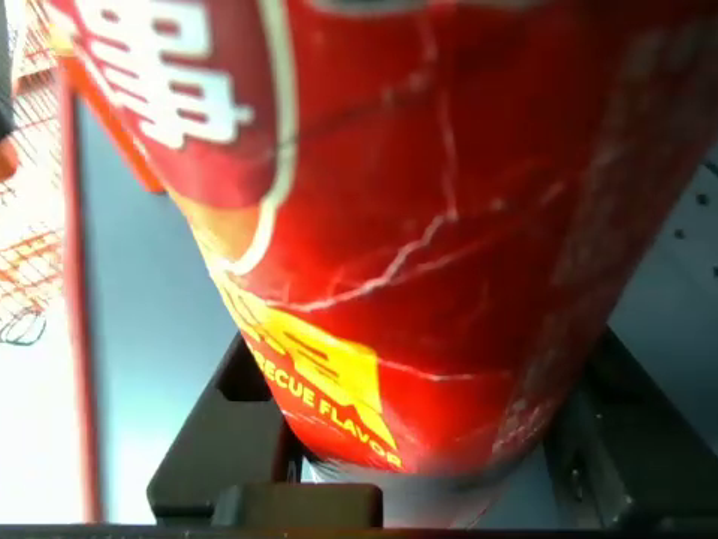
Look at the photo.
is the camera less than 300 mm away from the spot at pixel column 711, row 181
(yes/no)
Yes
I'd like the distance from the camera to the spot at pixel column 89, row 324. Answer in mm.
270 mm
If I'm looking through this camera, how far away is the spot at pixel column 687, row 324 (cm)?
22 cm
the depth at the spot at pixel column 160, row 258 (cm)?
29 cm
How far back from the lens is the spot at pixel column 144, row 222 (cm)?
31 cm
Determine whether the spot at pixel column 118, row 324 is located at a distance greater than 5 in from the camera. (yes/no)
Yes
